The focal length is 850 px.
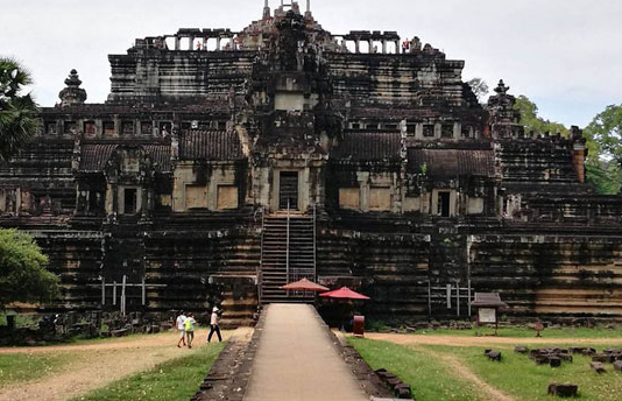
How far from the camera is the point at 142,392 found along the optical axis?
56.1ft

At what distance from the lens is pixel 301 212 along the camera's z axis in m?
31.7

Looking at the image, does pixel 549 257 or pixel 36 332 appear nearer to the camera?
pixel 36 332

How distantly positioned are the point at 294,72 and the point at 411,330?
10.9m

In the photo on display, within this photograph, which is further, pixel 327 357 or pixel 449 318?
pixel 449 318

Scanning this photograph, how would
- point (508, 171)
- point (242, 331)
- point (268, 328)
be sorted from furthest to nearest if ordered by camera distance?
1. point (508, 171)
2. point (242, 331)
3. point (268, 328)

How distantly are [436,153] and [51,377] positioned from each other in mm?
19674

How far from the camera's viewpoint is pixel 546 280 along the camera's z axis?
32.5 meters

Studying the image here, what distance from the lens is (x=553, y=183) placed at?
45.9 meters

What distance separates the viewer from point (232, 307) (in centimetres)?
2706

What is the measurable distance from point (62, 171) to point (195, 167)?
13.3 m

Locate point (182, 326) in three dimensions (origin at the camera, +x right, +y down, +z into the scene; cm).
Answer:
(-363, 356, 2392)

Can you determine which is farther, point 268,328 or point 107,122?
point 107,122

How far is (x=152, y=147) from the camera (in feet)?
112

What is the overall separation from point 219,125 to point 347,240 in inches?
648

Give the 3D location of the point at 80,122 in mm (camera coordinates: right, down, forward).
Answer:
(-11901, -4007, 43861)

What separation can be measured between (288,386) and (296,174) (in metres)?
19.2

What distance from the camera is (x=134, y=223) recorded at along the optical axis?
3302 cm

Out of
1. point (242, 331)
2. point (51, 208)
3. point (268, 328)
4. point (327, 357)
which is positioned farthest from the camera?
point (51, 208)

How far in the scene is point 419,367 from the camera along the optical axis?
19.9m

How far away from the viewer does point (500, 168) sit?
3430 centimetres

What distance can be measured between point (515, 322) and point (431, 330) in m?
4.17

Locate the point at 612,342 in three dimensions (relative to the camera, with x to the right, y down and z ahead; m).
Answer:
(9.44, 4.43, 26.77)
